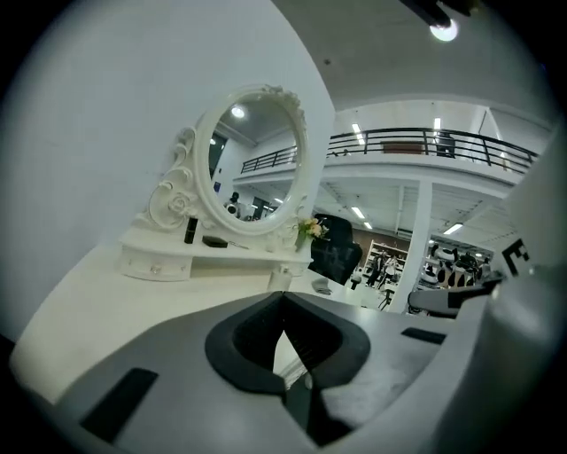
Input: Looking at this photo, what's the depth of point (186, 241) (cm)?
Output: Its depth is about 32.3 centimeters.
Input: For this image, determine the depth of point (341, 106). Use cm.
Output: Close to 307.1 centimeters.
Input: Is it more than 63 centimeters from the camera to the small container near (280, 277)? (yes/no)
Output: No.
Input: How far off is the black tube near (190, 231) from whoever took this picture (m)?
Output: The depth is 0.325 meters.
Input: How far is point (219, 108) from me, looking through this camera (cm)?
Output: Maybe 33.8 centimeters.
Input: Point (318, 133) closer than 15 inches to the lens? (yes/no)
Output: No.
